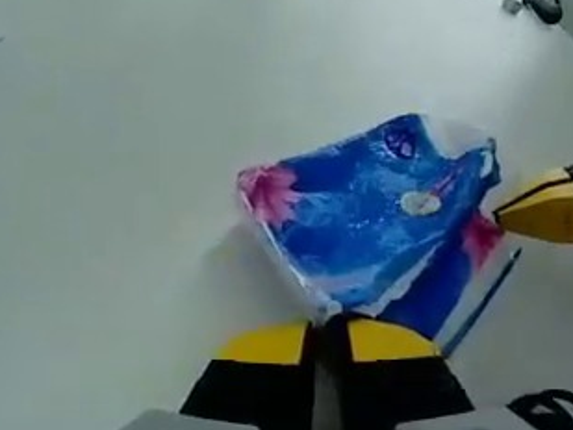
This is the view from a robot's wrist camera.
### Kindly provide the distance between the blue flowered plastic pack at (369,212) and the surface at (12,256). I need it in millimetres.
A string stretched from the blue flowered plastic pack at (369,212) to the surface at (12,256) would measure 142 mm.

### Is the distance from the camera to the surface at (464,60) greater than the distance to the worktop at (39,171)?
yes

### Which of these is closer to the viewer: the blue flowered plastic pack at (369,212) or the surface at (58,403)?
Between the surface at (58,403) and the blue flowered plastic pack at (369,212), the nearer to the camera turns out to be the surface at (58,403).

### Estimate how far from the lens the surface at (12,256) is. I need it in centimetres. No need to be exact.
The surface at (12,256) lies at roughly 12 cm from the camera.

